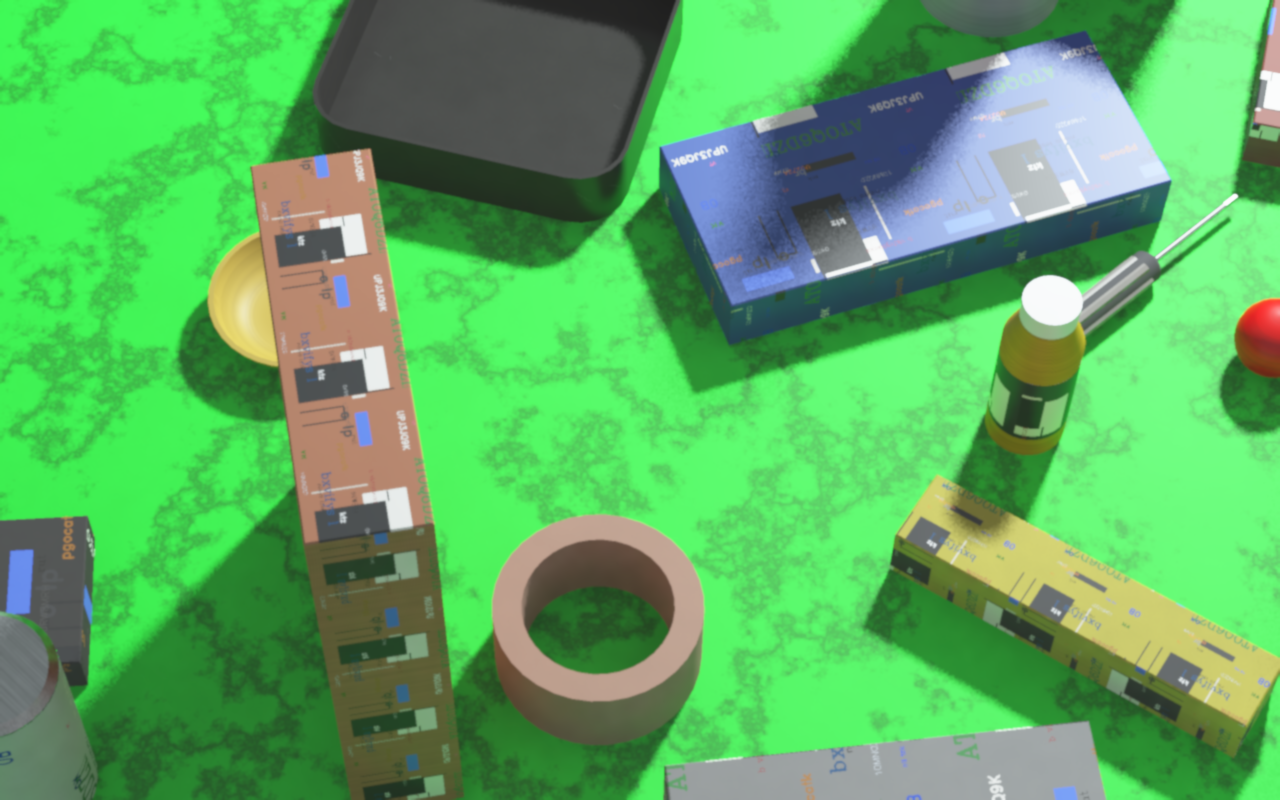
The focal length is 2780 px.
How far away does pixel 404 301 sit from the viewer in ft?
5.031

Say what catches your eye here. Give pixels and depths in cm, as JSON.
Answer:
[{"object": "bottle", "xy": [1036, 368], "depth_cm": 141.5}, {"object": "box", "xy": [910, 185], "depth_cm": 153.2}]

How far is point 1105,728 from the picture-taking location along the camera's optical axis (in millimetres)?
1394

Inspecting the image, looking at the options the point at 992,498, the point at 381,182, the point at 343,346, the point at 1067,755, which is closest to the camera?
the point at 343,346

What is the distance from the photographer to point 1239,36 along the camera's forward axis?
64.64 inches

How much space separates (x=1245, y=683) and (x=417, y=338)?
47.8 centimetres

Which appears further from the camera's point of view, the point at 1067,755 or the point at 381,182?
the point at 381,182

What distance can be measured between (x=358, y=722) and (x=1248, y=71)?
68.6cm

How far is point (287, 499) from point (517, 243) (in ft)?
0.670

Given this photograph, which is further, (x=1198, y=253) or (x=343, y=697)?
(x=1198, y=253)

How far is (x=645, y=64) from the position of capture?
162.3 cm

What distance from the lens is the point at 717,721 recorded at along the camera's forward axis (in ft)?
4.575

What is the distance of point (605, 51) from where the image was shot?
5.342 ft

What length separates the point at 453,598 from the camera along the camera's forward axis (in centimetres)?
143.2

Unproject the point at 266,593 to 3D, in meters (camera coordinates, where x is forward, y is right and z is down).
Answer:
(1.433, -0.192, 0.100)

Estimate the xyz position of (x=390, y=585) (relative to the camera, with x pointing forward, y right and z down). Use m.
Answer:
(1.183, -0.106, 0.079)

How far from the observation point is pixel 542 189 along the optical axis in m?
1.545

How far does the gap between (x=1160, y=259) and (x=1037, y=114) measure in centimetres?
10.7
